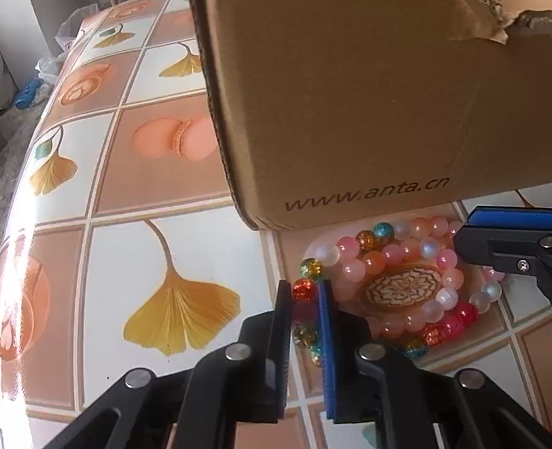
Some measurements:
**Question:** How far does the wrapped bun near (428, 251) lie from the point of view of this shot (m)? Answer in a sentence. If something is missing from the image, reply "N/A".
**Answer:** N/A

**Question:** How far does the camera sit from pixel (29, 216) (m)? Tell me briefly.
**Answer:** Depth: 0.159 m.

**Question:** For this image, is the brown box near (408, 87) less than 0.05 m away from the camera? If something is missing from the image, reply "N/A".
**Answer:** No

